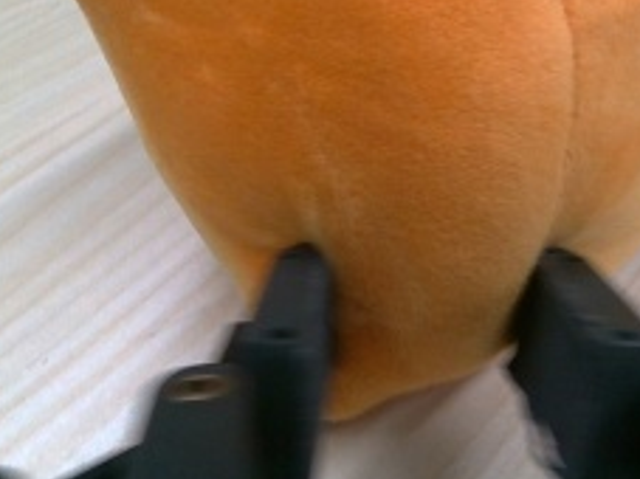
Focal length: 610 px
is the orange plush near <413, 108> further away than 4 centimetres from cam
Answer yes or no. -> Yes.
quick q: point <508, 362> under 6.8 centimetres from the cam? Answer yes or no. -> No.
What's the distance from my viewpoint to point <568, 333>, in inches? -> The camera is 2.9 inches from point <568, 333>.
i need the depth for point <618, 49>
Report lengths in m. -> Around 0.085 metres.
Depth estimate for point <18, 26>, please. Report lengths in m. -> Approximately 0.223 metres.
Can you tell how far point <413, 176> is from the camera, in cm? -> About 7.7 centimetres from the camera.
